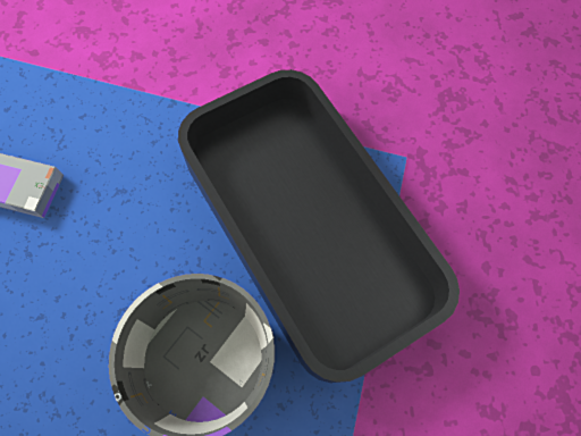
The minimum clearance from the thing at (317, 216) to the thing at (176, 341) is 9mm.
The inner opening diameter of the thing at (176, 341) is 95mm.
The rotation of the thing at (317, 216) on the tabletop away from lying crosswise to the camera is 59°.
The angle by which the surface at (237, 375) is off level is 0°.
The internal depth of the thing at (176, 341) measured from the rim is 50mm.
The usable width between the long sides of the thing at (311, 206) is 110mm.
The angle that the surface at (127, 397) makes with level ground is 85°.
